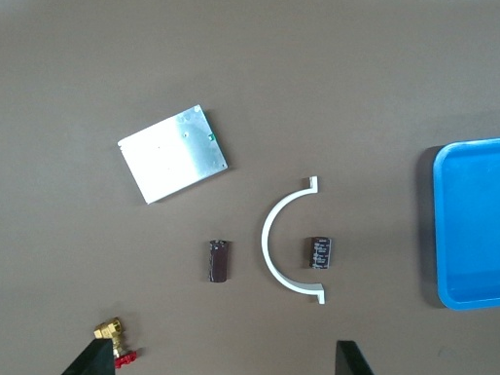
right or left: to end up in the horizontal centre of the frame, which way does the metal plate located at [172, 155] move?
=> right
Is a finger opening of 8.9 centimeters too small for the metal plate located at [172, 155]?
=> yes
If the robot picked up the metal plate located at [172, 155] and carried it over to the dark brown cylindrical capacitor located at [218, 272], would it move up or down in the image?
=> down
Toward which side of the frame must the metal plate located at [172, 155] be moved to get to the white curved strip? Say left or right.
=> right
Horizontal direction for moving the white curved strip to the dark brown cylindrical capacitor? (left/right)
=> left
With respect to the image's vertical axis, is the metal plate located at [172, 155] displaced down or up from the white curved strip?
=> up
